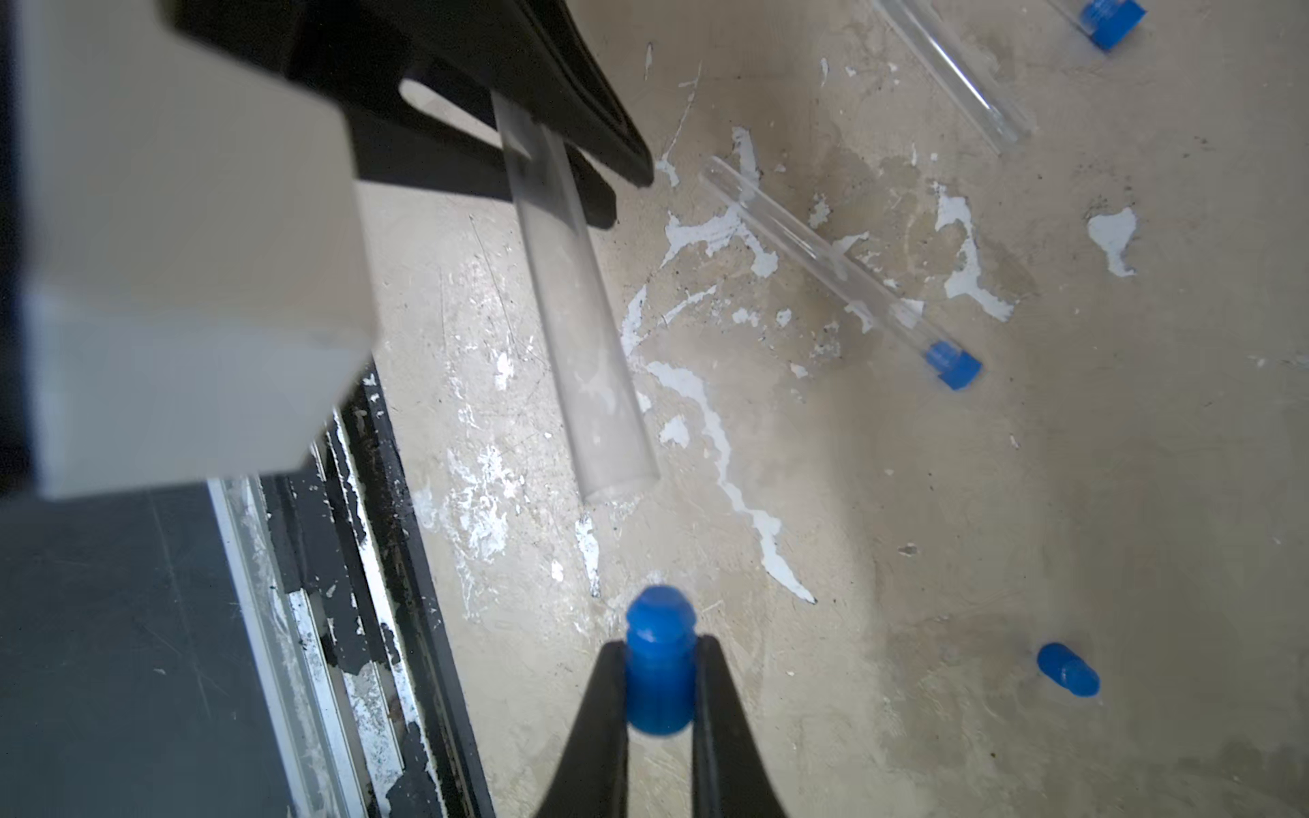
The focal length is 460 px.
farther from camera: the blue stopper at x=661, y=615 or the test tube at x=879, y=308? the test tube
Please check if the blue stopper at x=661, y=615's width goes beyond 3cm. no
